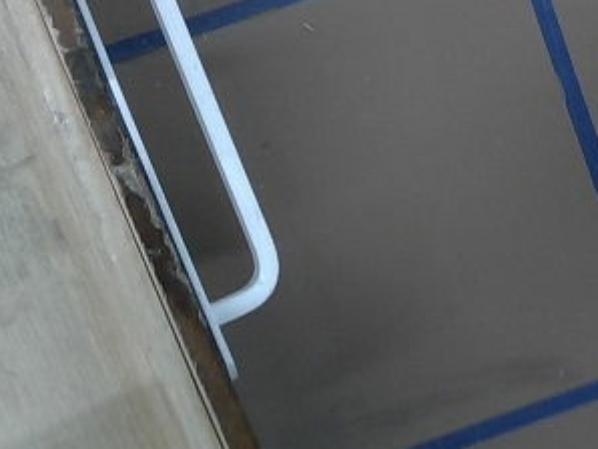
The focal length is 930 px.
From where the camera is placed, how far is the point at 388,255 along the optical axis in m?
0.470

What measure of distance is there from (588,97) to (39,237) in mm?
282

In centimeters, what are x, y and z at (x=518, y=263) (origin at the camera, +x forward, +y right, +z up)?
(47.4, 11.1, -2.0)

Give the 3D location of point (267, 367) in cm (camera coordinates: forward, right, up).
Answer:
(46.9, -1.6, -7.2)

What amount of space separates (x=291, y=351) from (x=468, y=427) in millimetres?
98

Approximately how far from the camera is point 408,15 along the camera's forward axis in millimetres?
465

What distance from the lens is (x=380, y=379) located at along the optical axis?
0.473 metres

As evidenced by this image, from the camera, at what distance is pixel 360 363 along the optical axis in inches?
18.58

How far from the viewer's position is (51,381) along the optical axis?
35.6 cm

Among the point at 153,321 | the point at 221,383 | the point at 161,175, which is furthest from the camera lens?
the point at 161,175

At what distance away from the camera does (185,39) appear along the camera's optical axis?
1.072ft

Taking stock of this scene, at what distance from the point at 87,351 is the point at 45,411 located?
0.089ft

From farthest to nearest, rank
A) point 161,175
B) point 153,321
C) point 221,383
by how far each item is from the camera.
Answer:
point 161,175
point 153,321
point 221,383

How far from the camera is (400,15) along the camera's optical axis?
46.5cm

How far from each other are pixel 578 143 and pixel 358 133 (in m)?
0.112

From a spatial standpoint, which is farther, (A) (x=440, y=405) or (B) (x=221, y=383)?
(A) (x=440, y=405)

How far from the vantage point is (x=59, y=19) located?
28.8cm

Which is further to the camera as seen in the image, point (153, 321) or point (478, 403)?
point (478, 403)

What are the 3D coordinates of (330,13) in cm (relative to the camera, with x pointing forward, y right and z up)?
(46.2, 1.6, 10.6)

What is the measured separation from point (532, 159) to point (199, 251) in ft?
0.571

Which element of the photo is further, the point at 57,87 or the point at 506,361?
the point at 506,361

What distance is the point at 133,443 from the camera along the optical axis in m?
0.362

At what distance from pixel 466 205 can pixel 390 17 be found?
0.102m
